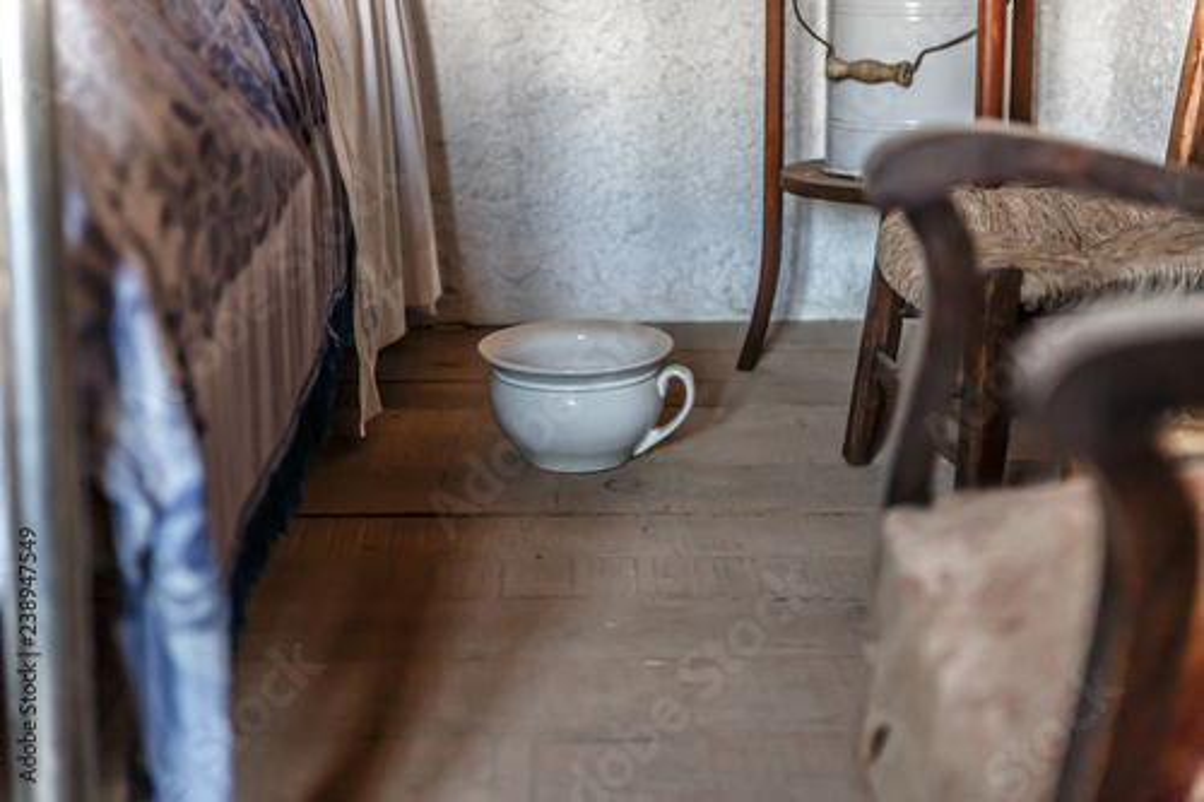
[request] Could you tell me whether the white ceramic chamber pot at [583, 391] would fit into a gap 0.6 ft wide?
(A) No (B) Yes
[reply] A
